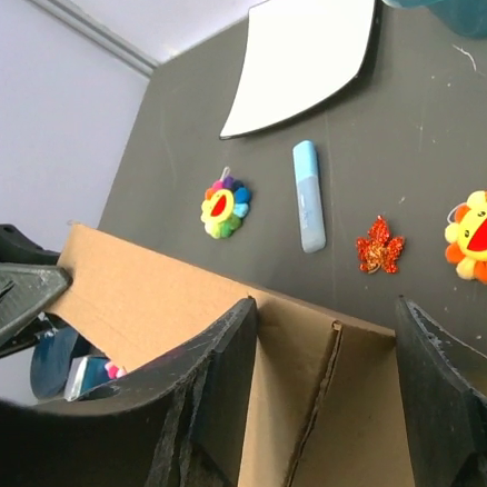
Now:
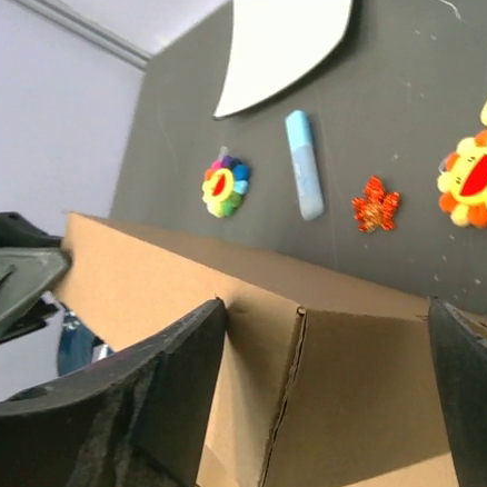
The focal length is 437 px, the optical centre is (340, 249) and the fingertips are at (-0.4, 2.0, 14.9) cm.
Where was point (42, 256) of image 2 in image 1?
[42, 273]
